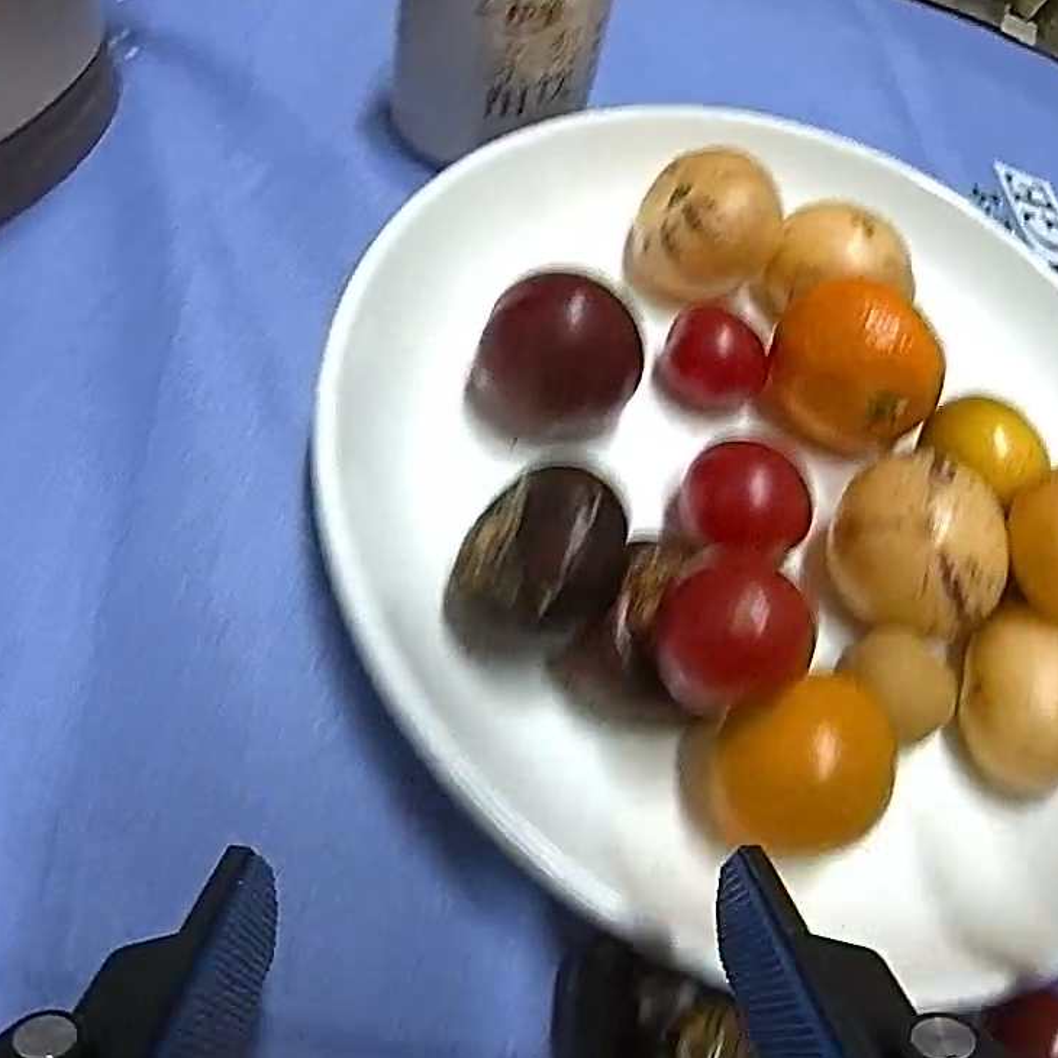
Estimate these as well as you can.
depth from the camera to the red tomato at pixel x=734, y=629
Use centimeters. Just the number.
15.0
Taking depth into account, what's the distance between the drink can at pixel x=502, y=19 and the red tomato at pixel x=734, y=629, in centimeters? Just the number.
18.4
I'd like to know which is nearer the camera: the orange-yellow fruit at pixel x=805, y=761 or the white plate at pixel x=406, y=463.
orange-yellow fruit
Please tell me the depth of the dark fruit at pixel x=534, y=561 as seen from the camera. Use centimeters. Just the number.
16.3
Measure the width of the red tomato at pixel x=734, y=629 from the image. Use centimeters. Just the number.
3.0
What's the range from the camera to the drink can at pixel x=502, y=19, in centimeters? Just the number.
20.6
